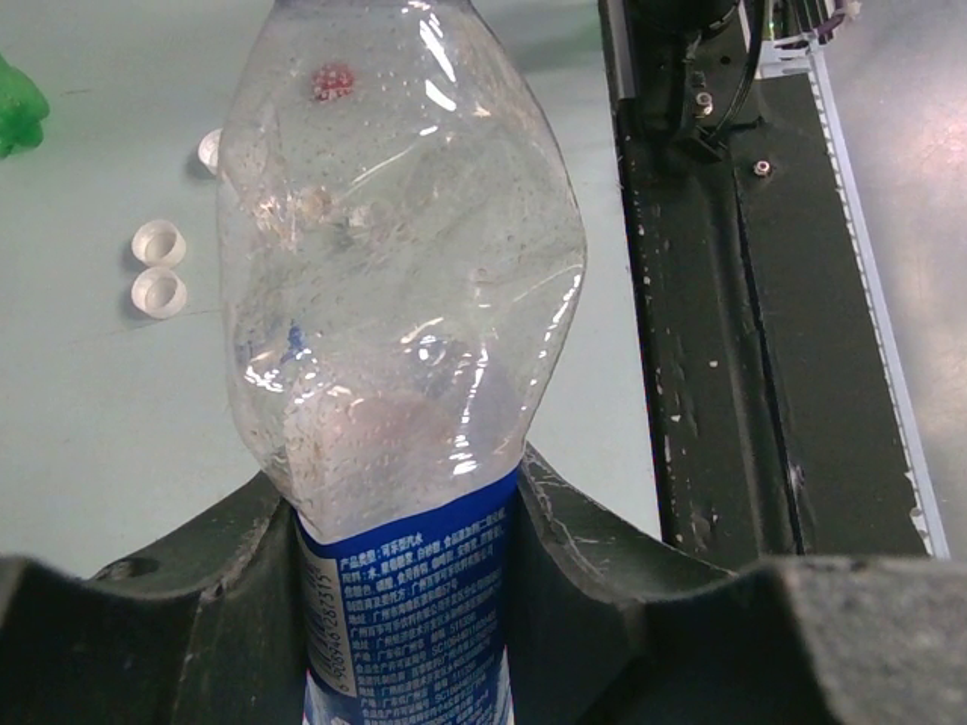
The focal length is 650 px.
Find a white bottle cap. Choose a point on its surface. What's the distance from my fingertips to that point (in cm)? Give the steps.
Where the fingertips would meet: pixel (413, 441), depth ≈ 14.9 cm
White bottle cap: pixel (159, 293), depth ≈ 41.5 cm
Forward = object depth - fingertip depth = 41.5 - 14.9 = 26.6 cm
Right of the fingertips ≈ -16.7 cm
Down from the fingertips ≈ -6.3 cm
Distance = sqrt(forward^2 + right^2 + down^2) = sqrt(26.6^2 + (-16.7)^2 + (-6.3)^2) = 32.0 cm
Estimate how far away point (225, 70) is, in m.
0.47
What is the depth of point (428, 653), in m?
0.10
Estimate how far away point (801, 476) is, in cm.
33.2
